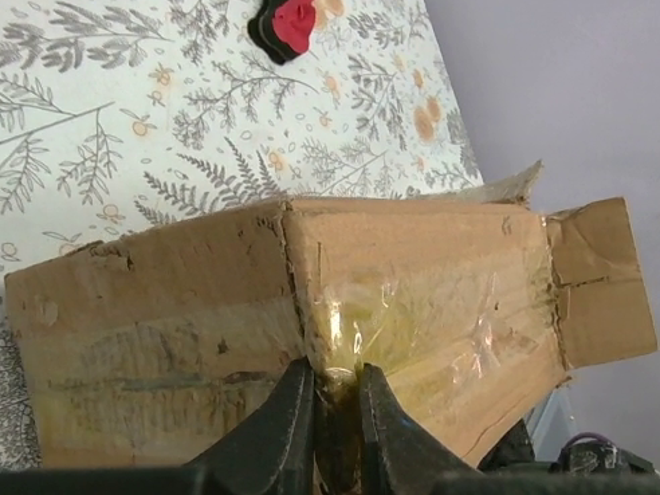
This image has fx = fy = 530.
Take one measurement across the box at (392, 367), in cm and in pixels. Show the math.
Real size ≈ 30.0 cm
Opposite edges: (42, 454), (647, 304)
Apparent size = √((647 - 42)² + (454 - 304)²) = 623 px
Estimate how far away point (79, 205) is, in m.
0.266
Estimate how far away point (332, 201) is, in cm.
14.4
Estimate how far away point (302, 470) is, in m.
0.088
